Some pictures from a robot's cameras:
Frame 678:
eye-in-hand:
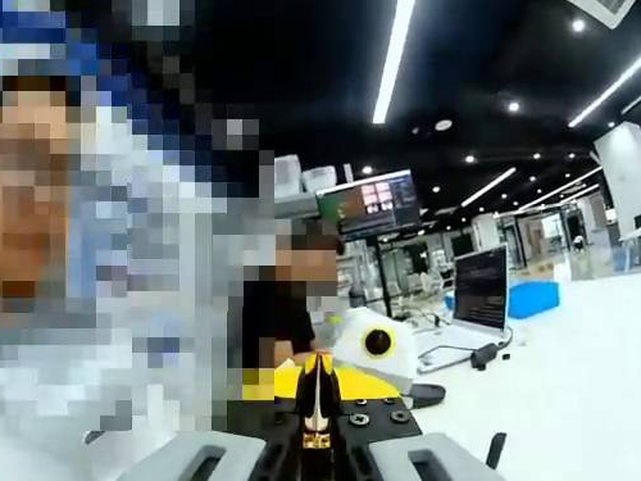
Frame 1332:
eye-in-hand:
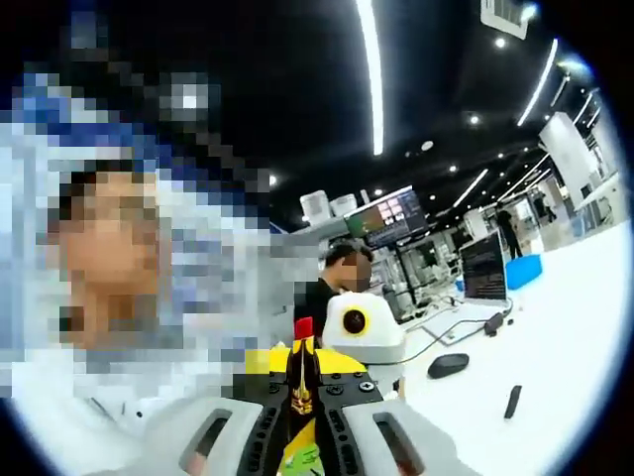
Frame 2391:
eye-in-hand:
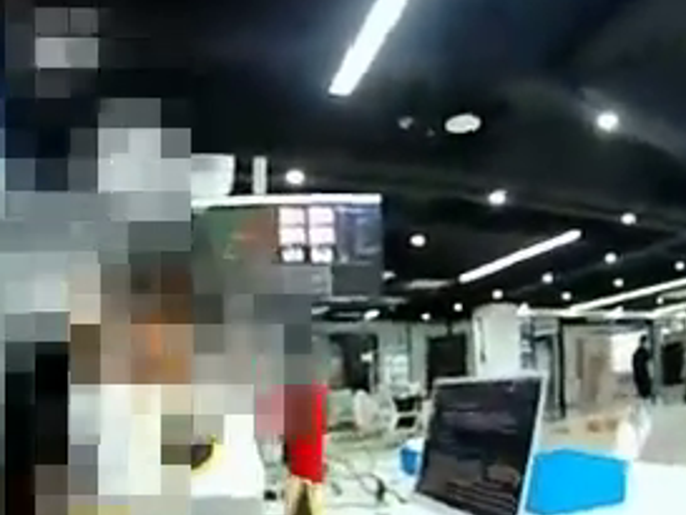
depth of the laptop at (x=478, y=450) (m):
0.89
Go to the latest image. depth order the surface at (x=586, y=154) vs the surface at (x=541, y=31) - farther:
surface at (x=586, y=154)
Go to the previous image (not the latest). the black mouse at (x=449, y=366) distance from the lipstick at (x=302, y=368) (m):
0.41
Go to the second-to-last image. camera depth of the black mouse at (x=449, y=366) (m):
0.31
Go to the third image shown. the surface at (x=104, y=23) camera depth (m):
2.66
